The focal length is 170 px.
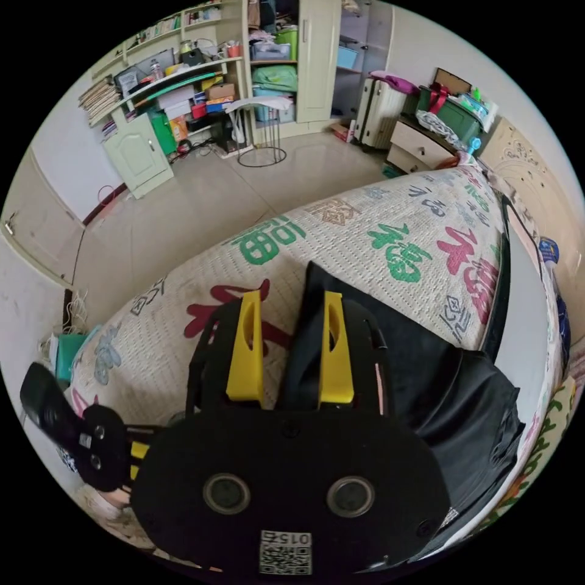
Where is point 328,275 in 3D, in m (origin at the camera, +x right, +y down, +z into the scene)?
(0.076, -0.049, 0.369)

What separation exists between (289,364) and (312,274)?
7.55 inches

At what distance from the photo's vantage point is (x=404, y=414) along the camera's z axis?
0.258m

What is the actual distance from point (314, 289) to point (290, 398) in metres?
0.217

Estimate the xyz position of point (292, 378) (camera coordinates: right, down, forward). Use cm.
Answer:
(-0.2, 14.5, 28.8)

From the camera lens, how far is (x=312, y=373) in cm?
29.1

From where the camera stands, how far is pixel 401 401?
0.270 meters

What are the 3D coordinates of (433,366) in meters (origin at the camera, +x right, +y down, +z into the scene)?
(0.311, 0.153, 0.286)

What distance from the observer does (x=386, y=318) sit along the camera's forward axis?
335mm

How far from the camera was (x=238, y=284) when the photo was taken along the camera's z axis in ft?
1.215

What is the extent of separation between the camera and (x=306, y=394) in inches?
10.91

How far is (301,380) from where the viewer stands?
0.941 ft

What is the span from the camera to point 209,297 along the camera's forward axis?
356 mm

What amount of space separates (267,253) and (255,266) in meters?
0.044

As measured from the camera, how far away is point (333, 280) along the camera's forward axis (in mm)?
364

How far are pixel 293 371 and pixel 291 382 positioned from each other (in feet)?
0.070
